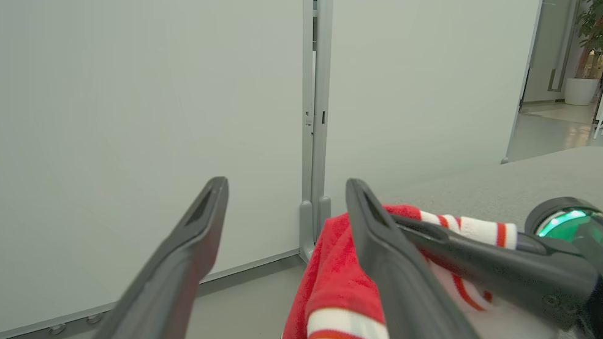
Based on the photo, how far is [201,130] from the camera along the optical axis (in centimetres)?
68.5

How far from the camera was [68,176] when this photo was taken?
1.877 ft

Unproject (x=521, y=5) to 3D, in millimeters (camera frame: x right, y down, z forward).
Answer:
(811, -604, 1130)

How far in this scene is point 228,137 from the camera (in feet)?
2.37

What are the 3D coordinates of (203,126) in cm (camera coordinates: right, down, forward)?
(-22.9, -10.1, 68.6)

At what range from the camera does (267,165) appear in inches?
31.50

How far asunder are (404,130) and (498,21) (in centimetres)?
54.1

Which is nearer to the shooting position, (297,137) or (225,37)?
(225,37)

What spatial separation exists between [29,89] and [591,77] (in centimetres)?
584.0

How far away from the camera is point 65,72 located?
52.2 cm

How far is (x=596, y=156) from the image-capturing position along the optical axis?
3.077 feet

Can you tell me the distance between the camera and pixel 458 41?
102.0cm

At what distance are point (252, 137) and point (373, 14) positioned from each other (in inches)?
18.62

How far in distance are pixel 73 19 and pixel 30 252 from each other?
1.579ft

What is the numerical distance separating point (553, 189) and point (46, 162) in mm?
1056

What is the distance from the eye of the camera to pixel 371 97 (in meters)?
0.91

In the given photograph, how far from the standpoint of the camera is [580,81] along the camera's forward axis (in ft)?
14.04

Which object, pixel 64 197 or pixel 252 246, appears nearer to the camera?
pixel 64 197

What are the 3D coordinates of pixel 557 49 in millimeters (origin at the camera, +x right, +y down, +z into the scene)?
(3507, -1640, 4216)

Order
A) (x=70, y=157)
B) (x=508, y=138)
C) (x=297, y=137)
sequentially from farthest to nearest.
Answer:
1. (x=508, y=138)
2. (x=297, y=137)
3. (x=70, y=157)

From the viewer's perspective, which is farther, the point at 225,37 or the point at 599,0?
the point at 599,0

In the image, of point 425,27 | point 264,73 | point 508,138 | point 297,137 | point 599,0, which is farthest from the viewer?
point 599,0

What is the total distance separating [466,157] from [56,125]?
1324 mm
